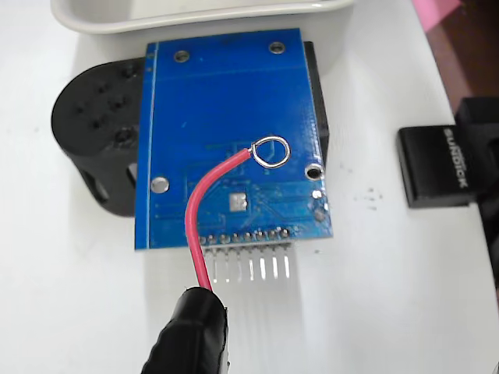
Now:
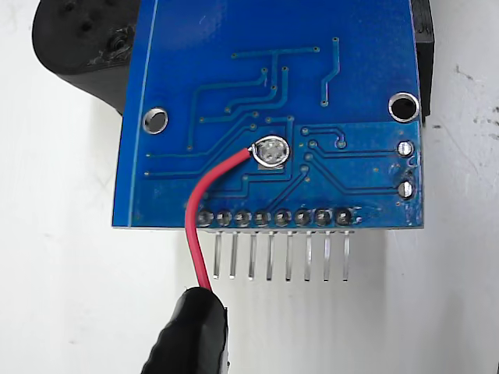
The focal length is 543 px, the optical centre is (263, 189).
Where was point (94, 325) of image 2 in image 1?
[82, 357]
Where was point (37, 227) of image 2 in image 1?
[28, 286]
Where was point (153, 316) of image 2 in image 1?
[132, 345]
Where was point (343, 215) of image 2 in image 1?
[285, 232]
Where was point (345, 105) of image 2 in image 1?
[279, 173]
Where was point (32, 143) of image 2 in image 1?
[20, 222]
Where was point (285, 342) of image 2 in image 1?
[235, 353]
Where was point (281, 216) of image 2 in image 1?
[248, 234]
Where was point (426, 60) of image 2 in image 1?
[325, 146]
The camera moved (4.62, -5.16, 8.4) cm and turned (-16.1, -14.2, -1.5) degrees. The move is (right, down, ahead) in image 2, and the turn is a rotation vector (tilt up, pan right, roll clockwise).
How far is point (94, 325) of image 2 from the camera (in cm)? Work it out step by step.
In image 1: (82, 357)
Lens distortion: too large to triangulate
Depth by eye ≈ 23.0 cm
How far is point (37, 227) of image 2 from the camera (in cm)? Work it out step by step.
In image 1: (28, 286)
Lens distortion: too large to triangulate
Depth by eye ≈ 25.0 cm
